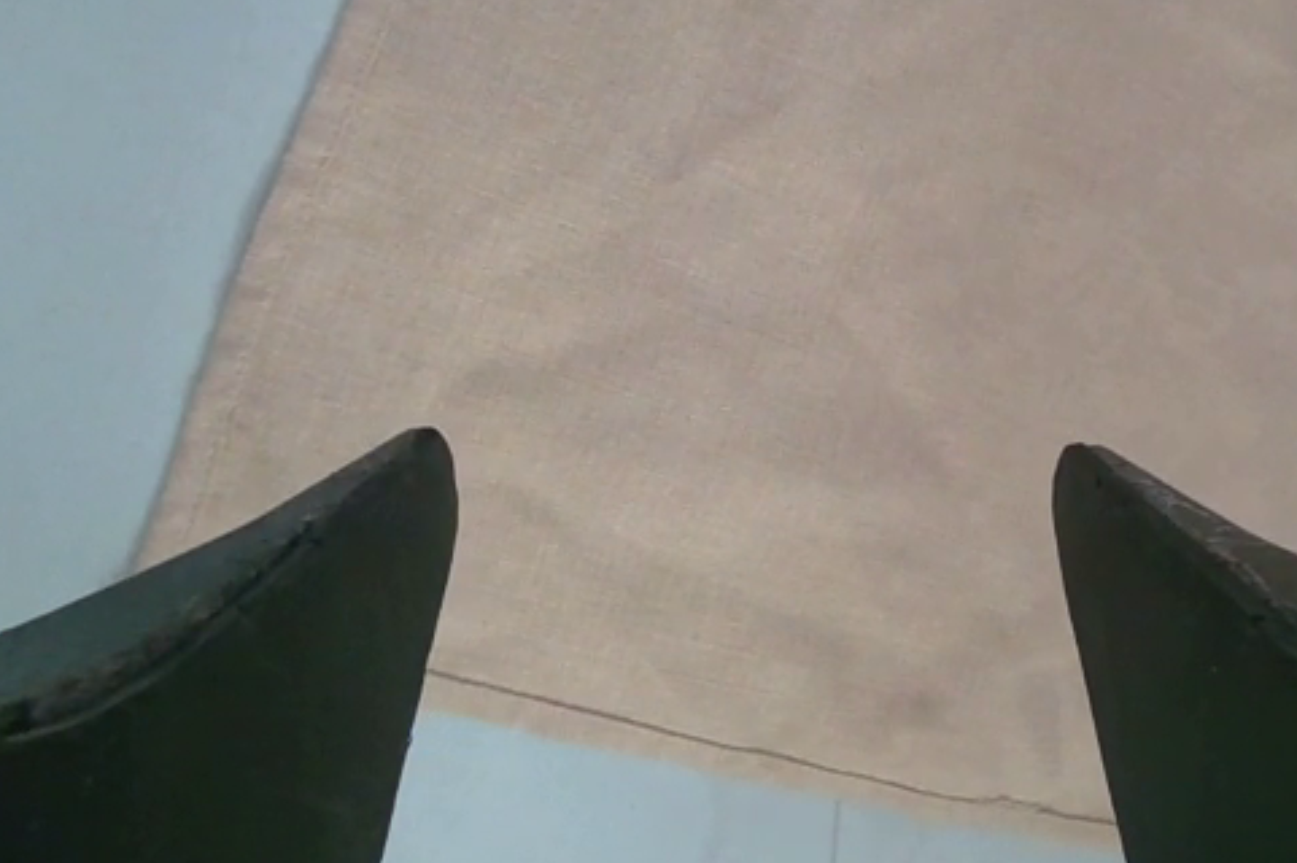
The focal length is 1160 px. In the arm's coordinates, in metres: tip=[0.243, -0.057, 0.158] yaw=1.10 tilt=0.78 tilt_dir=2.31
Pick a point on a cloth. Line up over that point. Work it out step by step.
Cloth: pixel (1152, 71)
Spot straight below the gripper: (551, 313)
Gap right in the picture ≈ 0.176 m
Gap up in the picture ≈ 0.063 m
Picture right, in the arm's axes = (cos(yaw), sin(yaw)) = (cos(1.10), sin(1.10)) = (0.454, 0.891)
Picture up, in the arm's axes = (-sin(yaw), cos(yaw)) = (-0.891, 0.454)
Move = gap right × picture right + gap up × picture up = 0.176 × (0.454, 0.891) + 0.063 × (-0.891, 0.454) = (0.024, 0.185) m
Target = tip + move = (0.243, -0.057) + (0.024, 0.185) = (0.267, 0.128) m
Distance to move = √(0.024² + 0.185²) = 0.187 m
Already lined up (within 0.02 m)? 0.187 ≥ 0.02, so no
